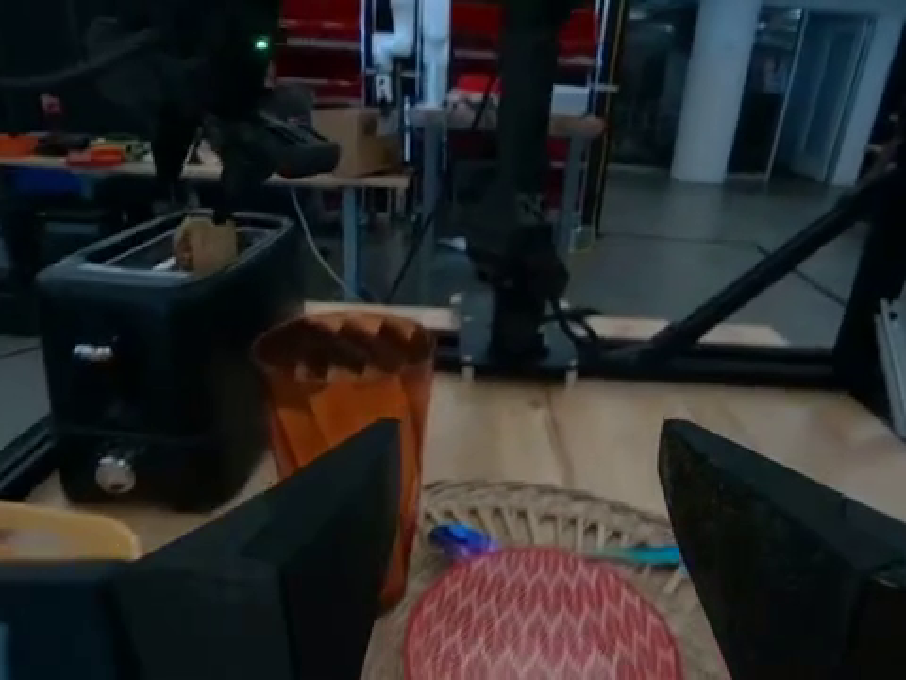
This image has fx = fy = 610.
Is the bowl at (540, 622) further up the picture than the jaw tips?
no
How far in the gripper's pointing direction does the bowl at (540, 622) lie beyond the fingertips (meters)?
0.12 meters
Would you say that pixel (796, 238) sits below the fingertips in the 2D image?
no
